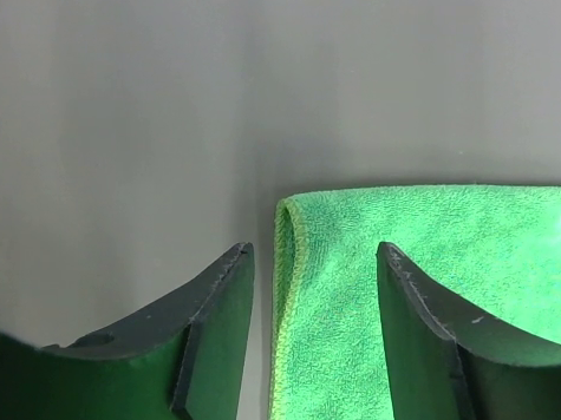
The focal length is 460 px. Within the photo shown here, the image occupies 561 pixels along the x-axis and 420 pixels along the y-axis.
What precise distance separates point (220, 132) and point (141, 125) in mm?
28

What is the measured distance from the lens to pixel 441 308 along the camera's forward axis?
0.090 metres

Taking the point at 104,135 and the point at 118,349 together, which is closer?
the point at 118,349

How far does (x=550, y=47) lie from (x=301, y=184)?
0.135 m

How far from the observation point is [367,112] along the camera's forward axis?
187mm

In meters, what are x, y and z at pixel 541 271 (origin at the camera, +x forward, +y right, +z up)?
(0.215, 0.126, -0.030)

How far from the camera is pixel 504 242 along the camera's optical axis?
0.683 feet

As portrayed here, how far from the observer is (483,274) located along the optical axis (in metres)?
0.208

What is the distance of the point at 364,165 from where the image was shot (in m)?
0.190

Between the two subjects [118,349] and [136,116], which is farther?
[136,116]

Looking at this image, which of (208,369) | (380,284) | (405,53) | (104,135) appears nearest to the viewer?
(208,369)

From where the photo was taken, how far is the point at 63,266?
170 millimetres

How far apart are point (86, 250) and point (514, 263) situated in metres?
0.185

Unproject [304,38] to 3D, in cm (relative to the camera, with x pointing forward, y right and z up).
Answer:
(17.8, 0.9, 6.7)

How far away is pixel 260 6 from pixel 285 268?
101mm

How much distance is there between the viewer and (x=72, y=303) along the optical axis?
172 mm

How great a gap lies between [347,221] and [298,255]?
0.026 metres

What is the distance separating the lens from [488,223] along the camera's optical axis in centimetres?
20.4

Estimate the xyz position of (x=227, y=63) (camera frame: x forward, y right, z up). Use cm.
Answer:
(17.3, -2.0, 5.5)

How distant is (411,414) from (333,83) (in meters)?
0.128

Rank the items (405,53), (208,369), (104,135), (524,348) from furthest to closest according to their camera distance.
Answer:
(405,53)
(104,135)
(208,369)
(524,348)

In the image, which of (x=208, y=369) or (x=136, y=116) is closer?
(x=208, y=369)

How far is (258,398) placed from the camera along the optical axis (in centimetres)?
19.2
